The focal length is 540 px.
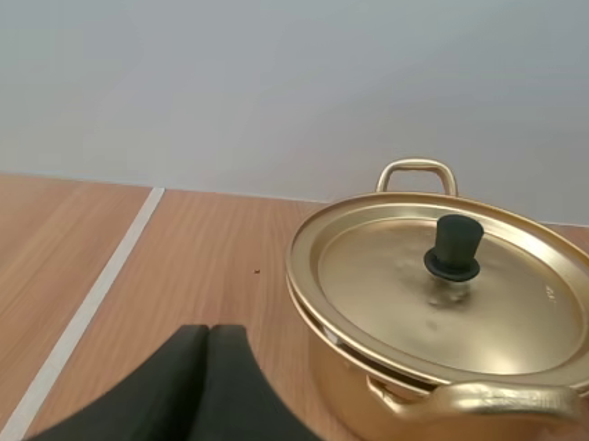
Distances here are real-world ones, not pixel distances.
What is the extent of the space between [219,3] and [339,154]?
0.522 ft

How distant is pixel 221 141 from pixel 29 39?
0.18m

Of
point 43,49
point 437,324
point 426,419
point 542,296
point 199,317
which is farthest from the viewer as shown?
point 43,49

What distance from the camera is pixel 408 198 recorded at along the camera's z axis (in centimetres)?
35.2

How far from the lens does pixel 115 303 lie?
0.35m

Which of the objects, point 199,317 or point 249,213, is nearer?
point 199,317

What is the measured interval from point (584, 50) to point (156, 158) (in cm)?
35.9

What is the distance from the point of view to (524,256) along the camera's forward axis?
12.25 inches

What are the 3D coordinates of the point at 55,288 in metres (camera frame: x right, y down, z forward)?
(-0.164, 0.047, 0.362)

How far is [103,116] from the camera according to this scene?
0.47 metres

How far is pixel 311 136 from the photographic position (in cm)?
46.3

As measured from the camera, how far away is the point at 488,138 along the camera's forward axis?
1.488ft

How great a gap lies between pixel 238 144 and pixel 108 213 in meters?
0.13

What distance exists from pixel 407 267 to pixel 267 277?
0.14m

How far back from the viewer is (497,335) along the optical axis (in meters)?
0.24

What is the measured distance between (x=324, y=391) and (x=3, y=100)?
1.259 feet

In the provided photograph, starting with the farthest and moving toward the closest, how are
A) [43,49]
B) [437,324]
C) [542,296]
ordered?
[43,49], [542,296], [437,324]

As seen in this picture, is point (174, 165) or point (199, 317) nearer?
point (199, 317)

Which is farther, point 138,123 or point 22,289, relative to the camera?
point 138,123

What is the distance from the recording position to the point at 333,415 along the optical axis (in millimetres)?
287

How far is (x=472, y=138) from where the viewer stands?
1.491 feet

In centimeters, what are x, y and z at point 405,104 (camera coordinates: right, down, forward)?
(9.0, -9.5, 44.2)

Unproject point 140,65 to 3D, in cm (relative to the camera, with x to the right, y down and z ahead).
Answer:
(-12.9, -12.9, 44.0)
